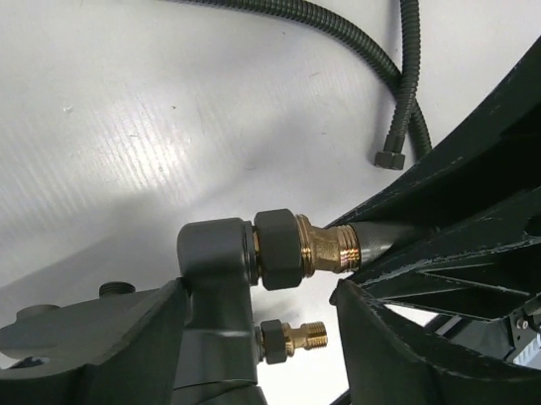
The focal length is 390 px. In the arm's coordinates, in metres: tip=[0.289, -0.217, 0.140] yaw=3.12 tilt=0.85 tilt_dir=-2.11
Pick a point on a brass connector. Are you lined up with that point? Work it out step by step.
Brass connector: pixel (330, 250)
Spot straight below the gripper: (256, 285)
Error right in the image ≈ 0.028 m
Error up in the image ≈ 0.014 m
Image right, in the arm's axes = (cos(yaw), sin(yaw)) = (cos(3.12), sin(3.12)) = (-1.000, 0.022)
Image up, in the arm's axes = (-sin(yaw), cos(yaw)) = (-0.022, -1.000)
Move = error right × image right + error up × image up = 0.028 × (-1.000, 0.022) + 0.014 × (-0.022, -1.000) = (-0.028, -0.013) m
Goal = tip + move = (0.289, -0.217) + (-0.028, -0.013) = (0.261, -0.230) m
Length of the move = √((-0.028)² + (-0.013)²) = 0.031 m
Lined up (within 0.02 m)? 0.031 ≥ 0.02, so no
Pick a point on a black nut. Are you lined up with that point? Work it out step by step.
Black nut: pixel (277, 228)
Spot straight below the gripper: (256, 285)
Error right in the image ≈ 0.008 m
Error up in the image ≈ 0.023 m
Image right, in the arm's axes = (cos(yaw), sin(yaw)) = (cos(3.12), sin(3.12)) = (-1.000, 0.022)
Image up, in the arm's axes = (-sin(yaw), cos(yaw)) = (-0.022, -1.000)
Move = error right × image right + error up × image up = 0.008 × (-1.000, 0.022) + 0.023 × (-0.022, -1.000) = (-0.009, -0.023) m
Goal = tip + move = (0.289, -0.217) + (-0.009, -0.023) = (0.280, -0.240) m
Length of the move = √((-0.009)² + (-0.023)²) = 0.025 m
Lined up (within 0.02 m)? 0.025 ≥ 0.02, so no
